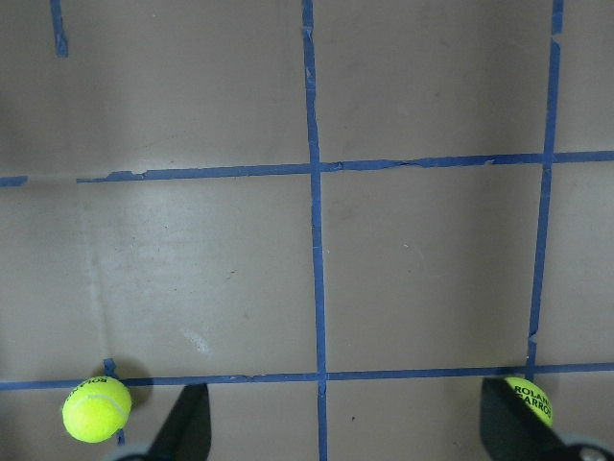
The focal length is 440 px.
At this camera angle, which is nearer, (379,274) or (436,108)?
(436,108)

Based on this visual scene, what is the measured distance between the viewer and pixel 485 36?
16.74 inches

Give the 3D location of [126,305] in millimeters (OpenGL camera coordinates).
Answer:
(-208, -88, -495)

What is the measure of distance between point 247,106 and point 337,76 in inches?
3.67

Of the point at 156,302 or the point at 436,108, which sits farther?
the point at 156,302

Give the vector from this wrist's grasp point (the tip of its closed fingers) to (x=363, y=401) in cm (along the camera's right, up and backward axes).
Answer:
(4.8, -14.4, -36.0)

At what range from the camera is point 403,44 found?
0.428m

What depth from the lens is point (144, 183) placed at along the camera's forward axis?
0.463 meters

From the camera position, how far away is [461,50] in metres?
0.429

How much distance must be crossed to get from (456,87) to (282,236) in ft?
0.757

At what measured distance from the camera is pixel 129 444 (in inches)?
21.12

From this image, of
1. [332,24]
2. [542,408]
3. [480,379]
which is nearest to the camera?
[332,24]

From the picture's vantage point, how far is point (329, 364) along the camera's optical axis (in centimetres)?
50.9

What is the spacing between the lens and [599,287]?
48.3 centimetres

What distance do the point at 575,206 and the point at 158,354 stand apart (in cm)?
48.3

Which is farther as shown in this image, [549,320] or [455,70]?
[549,320]

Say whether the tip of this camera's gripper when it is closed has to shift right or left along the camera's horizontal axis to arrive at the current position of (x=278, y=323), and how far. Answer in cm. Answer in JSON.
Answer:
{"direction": "left", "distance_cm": 4.9}

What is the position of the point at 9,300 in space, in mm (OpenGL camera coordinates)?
(-341, -82, -496)

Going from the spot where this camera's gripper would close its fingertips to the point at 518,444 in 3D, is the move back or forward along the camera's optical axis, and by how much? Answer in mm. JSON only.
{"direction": "back", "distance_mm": 41}

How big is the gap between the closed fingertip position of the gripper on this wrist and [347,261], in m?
0.322

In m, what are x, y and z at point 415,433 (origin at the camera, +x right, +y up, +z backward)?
(0.123, -0.246, -0.528)

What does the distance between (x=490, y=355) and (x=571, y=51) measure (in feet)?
1.079

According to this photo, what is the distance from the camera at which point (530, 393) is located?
474mm

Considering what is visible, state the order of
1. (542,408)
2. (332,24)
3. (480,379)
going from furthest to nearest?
(480,379), (542,408), (332,24)

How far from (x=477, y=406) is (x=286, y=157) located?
36.2cm

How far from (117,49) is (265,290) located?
0.286 metres

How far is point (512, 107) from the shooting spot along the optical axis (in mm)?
440
